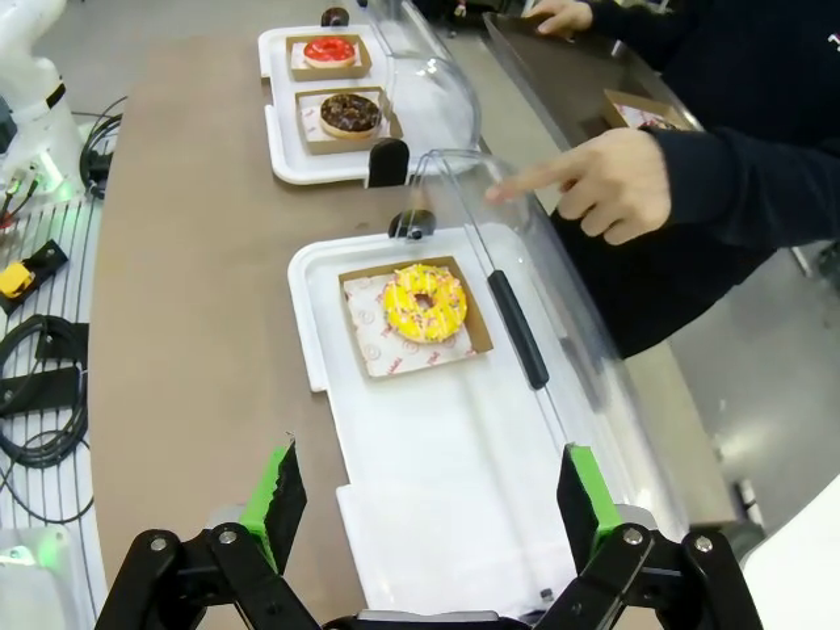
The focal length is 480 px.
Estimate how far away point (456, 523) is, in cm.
44.4
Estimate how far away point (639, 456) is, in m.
0.483
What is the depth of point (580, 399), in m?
0.528
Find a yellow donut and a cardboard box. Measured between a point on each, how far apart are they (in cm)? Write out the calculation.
Yellow donut: at (429, 322), depth ≈ 51.7 cm
Cardboard box: at (295, 42), depth ≈ 76.4 cm
Gap across the image ≈ 58.3 cm
Depth gap = 76.4 - 51.7 = 24.7 cm
Straight-line distance = sqrt(gap across the image^2 + depth gap^2) = sqrt(58.3^2 + 24.7^2) = 63.3 cm
